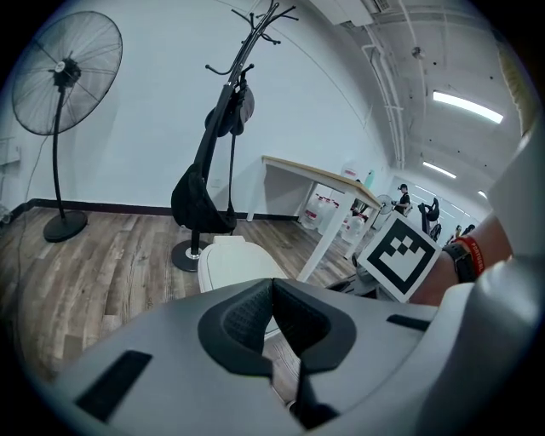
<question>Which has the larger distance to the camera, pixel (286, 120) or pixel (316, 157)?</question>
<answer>pixel (316, 157)</answer>
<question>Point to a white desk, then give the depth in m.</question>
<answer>(324, 180), 0.8 meters</answer>
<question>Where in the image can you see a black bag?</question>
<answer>(206, 195)</answer>
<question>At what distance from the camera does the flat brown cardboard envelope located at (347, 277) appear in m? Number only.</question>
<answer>Not in the image.</answer>
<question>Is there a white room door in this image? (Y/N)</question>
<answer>N.</answer>
